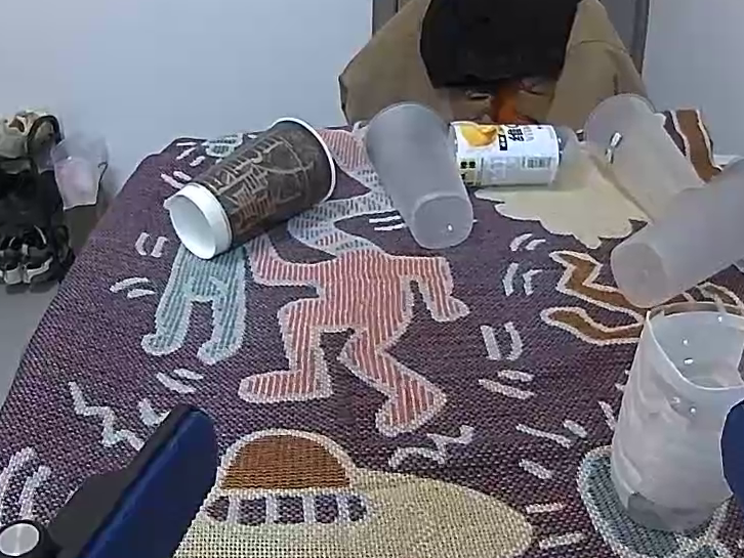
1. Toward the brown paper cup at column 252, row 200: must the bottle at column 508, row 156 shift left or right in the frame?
Left.
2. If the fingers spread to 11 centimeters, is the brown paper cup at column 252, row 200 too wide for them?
No.
